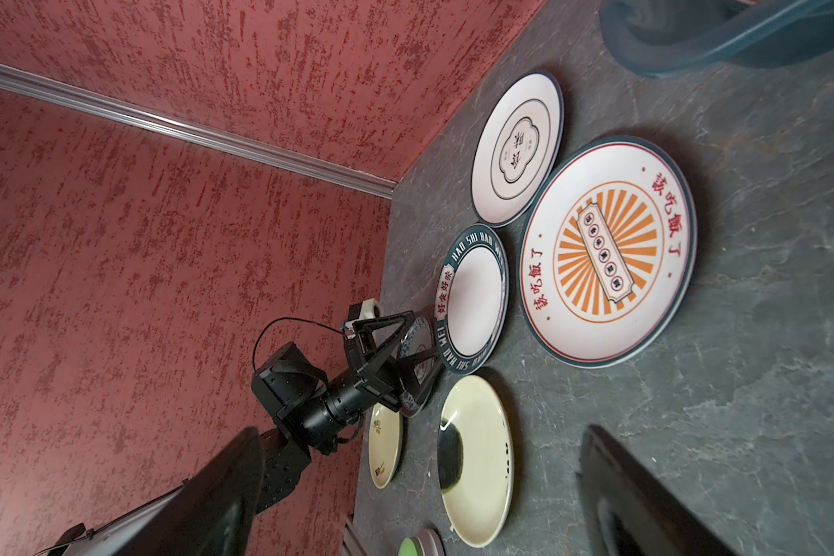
Operator: Lateral offset, tool tip to the plate located at x=602, y=295 in mm? A rough figure will do.
Robot: It's 157 mm right.
Operator: How far must I push the gripper forward so the fingertips line up with the plate located at x=602, y=295 in mm? A rough figure will do.
Robot: Approximately 193 mm.
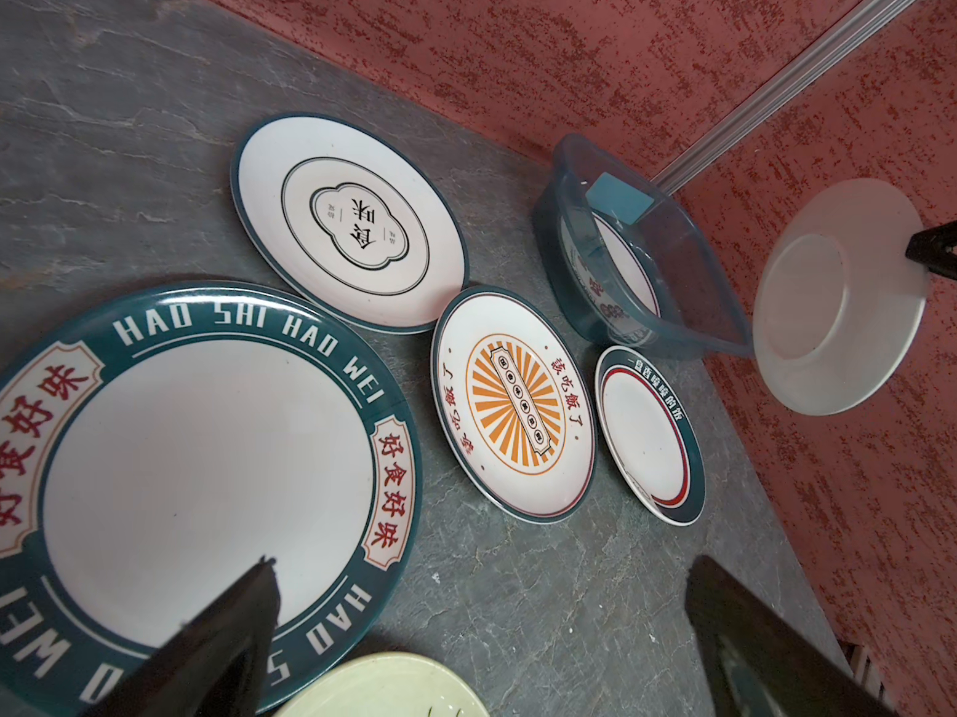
Operator: Lateral offset, tool tip to the lettered plate located at x=349, y=221 in mm? A rough figure will do.
Robot: It's 96 mm left.
Operator: How far must I push the gripper forward so the fingertips line up with the lettered plate located at x=349, y=221 in mm? A rough figure will do.
Robot: Approximately 260 mm.
